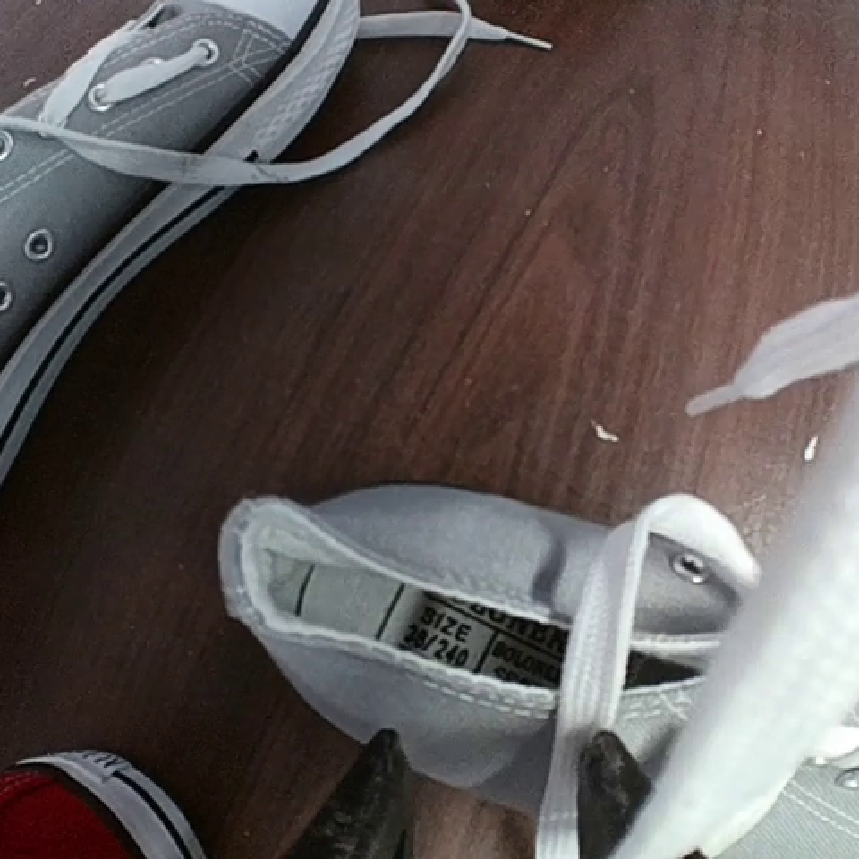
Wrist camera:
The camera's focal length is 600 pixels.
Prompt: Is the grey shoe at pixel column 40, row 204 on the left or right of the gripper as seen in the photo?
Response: left

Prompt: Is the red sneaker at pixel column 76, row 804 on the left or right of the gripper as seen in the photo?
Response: left

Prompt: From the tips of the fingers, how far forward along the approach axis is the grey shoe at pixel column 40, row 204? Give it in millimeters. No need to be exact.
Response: 67 mm

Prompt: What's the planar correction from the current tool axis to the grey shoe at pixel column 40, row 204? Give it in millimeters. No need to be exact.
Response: left 117 mm, up 95 mm

